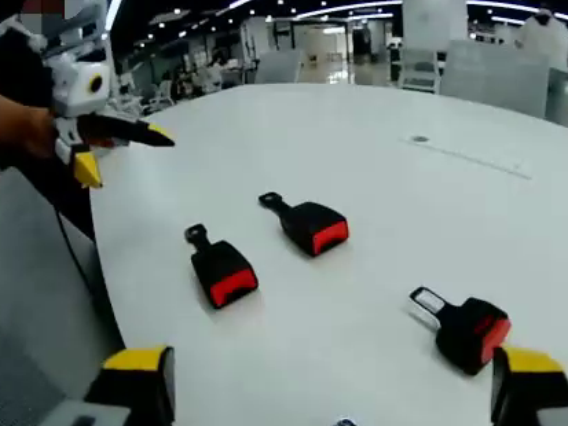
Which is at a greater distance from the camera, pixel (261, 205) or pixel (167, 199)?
pixel (167, 199)
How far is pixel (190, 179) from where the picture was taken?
537 mm
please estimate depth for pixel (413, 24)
3919 mm
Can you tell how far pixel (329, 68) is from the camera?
5717 mm
